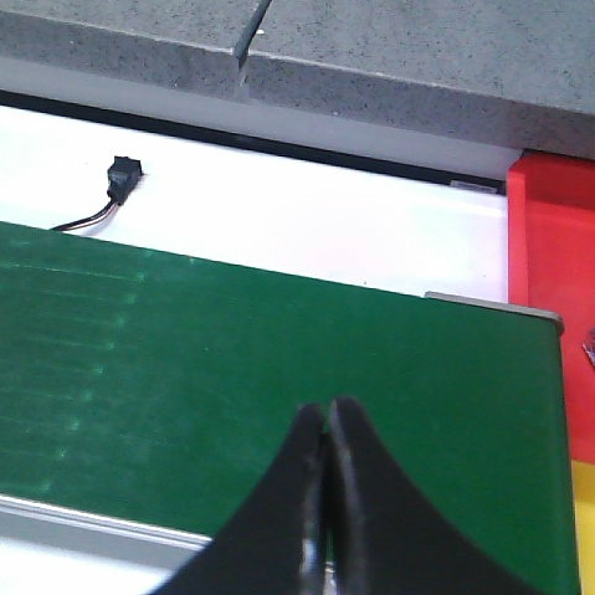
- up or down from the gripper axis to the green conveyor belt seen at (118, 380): down
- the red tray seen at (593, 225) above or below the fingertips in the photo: above
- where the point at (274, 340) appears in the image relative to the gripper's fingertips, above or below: above
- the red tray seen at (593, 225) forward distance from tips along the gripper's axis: 0.370 meters
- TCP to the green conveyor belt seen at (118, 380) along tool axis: 0.170 meters
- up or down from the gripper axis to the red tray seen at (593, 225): down
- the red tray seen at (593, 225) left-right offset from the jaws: 0.213 meters to the right
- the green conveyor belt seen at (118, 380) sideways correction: 0.104 meters to the left
